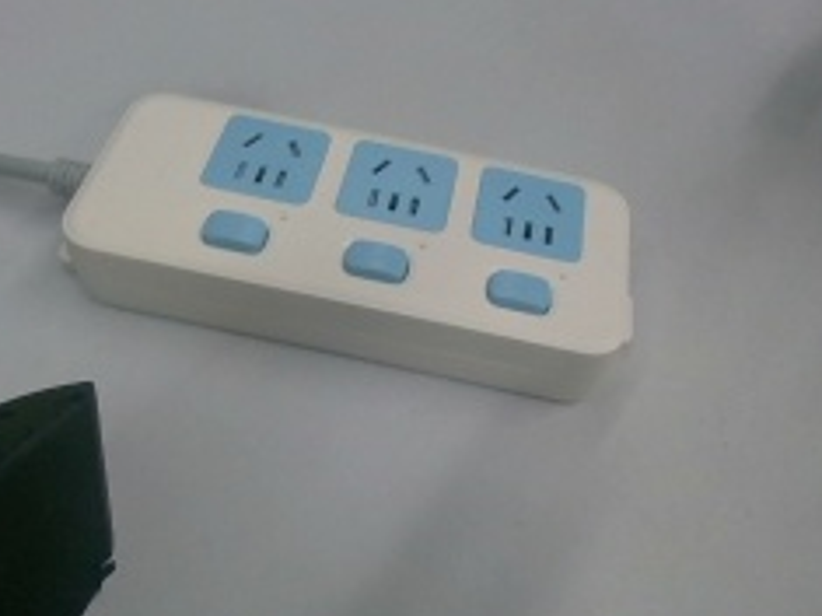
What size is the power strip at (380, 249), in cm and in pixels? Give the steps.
Real size ≈ 16.7 cm
Endpoints: (82, 186), (629, 302)
Size in pixels = √((629 - 82)² + (302 - 186)²) = 559 px
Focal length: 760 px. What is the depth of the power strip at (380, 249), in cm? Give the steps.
Distance from the camera = focal length · real size / size in pixels = 760 · 16.7 / 559 = 22.7 cm
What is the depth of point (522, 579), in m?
0.204
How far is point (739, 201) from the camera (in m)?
0.294
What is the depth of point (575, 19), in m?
0.351
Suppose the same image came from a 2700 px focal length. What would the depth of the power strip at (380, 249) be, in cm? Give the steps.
Distance from the camera = focal length · real size / size in pixels = 2700 · 16.7 / 559 = 80.7 cm
